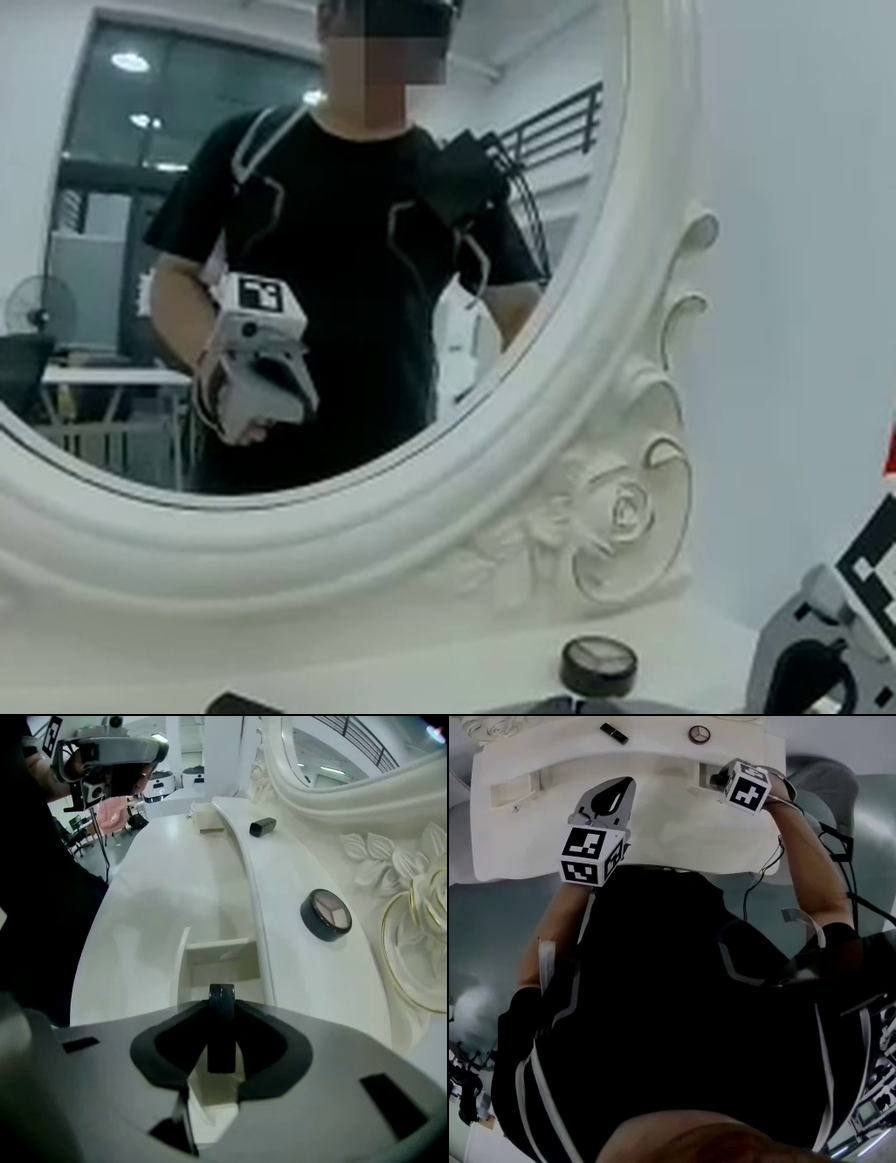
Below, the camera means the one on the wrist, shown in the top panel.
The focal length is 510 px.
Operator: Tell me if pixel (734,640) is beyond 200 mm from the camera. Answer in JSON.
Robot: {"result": true}
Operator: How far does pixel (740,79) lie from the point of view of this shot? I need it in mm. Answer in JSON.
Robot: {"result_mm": 389}
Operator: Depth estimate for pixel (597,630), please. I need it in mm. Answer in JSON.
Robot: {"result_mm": 331}
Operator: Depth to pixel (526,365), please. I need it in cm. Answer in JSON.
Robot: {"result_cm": 32.4}
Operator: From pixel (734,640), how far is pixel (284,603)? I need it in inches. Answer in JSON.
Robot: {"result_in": 13.1}
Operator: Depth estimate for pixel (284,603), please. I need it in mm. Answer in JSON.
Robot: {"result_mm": 254}
